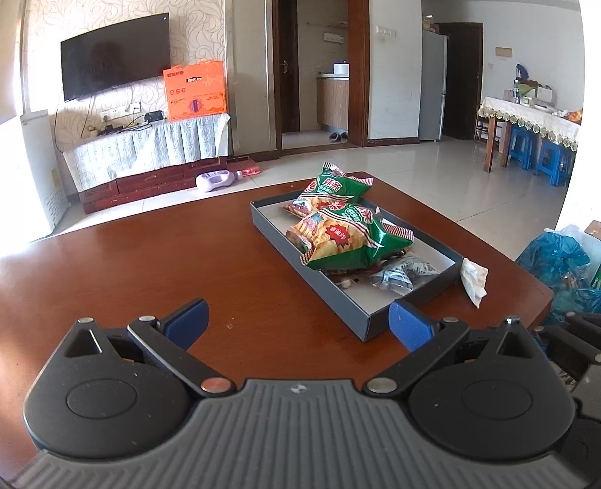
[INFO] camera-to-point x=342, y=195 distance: 444 mm.
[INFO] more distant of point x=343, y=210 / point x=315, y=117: Point x=315, y=117.
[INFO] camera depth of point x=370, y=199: 579 mm.
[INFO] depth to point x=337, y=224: 296 mm.
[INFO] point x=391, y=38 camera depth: 2384 mm.
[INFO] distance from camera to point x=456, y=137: 3800 mm.
